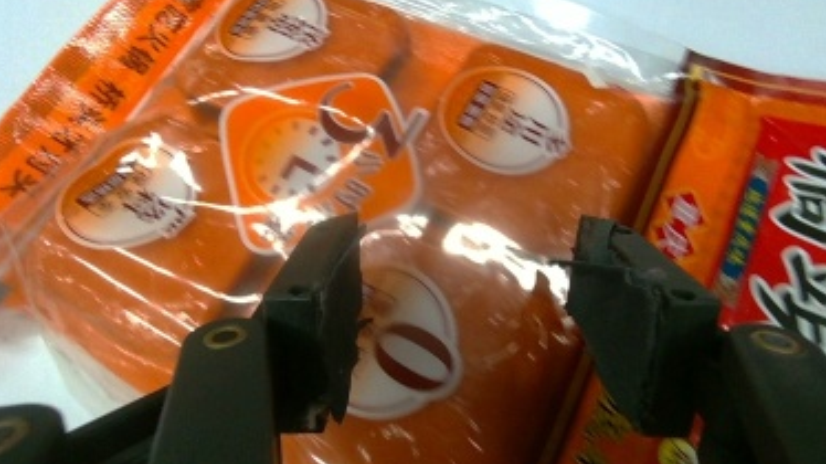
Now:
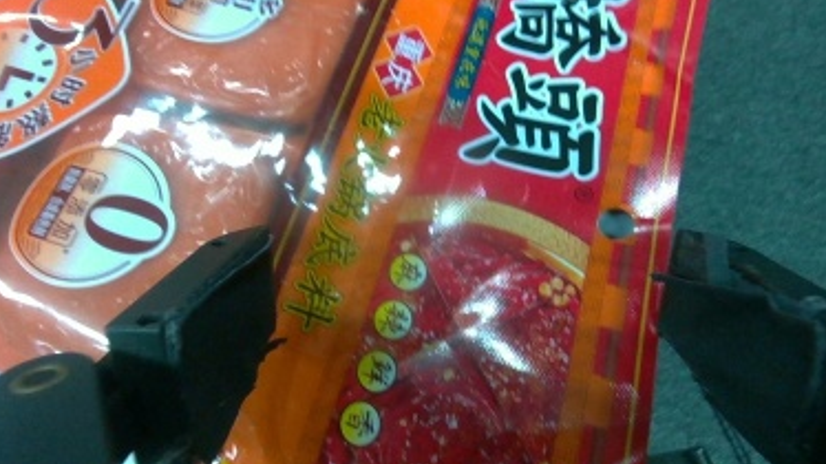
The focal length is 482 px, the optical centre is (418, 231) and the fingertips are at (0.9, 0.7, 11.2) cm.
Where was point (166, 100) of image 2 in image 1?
[453, 225]
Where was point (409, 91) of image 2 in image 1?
[684, 259]
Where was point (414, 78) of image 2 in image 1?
[687, 245]
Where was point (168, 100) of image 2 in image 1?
[455, 226]
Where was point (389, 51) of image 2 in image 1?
[666, 213]
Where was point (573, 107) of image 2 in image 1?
out of view
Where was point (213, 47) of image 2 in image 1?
[499, 177]
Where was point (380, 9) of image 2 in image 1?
[660, 167]
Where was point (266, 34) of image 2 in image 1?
[551, 173]
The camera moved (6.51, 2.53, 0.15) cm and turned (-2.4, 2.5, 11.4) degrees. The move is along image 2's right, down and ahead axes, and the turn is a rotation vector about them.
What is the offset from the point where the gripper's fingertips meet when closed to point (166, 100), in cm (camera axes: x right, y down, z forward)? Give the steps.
Match in image 1: (453, 225)
Lens distortion: small
Without the rotation = (453, 225) rotated by (2.4, -2.5, -11.4) degrees = (428, 200)
Parallax in x = 428 - 166 = 262 px
Pixels from centre = 428 - 418 = 10 px
Depth = (focal length * move right - pixels from centre * move ahead) / parallax = (482 * 6.51 - 10 * 0.15) / 262 = (3137.82 - 1.5) / 262 = 3136.32 / 262 = 12.0 cm
Right of the camera = (x - centre x) * depth / focal length = (166 - 418) * 12.0 / 482 = -6.3 cm
Down from the camera = (y - centre y) * depth / focal length = (100 - 231) * 12.0 / 482 = -3.3 cm
Offset = (right, down, depth) - fingertips = (-6.3, -3.3, 12.0) - (0.9, 0.7, 11.2) = (-7.2, -4.0, 0.8) cm
If I closed now, would that point be between the fingertips? no
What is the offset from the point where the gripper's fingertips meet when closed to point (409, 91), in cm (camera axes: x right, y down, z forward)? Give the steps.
Match in image 1: (684, 259)
Lens distortion: small
Without the rotation = (684, 259) rotated by (2.4, -2.5, -11.4) degrees = (656, 189)
Parallax in x = 656 - 409 = 247 px
Pixels from centre = 656 - 418 = 238 px
Depth = (focal length * move right - pixels from centre * move ahead) / parallax = (482 * 6.51 - 238 * 0.15) / 247 = (3137.82 - 35.7) / 247 = 3102.12 / 247 = 12.6 cm
Right of the camera = (x - centre x) * depth / focal length = (409 - 418) * 12.6 / 482 = -0.2 cm
Down from the camera = (y - centre y) * depth / focal length = (91 - 231) * 12.6 / 482 = -3.7 cm
Offset = (right, down, depth) - fingertips = (-0.2, -3.7, 12.6) - (0.9, 0.7, 11.2) = (-1.1, -4.4, 1.4) cm
If I closed now, would that point be between the fingertips? no
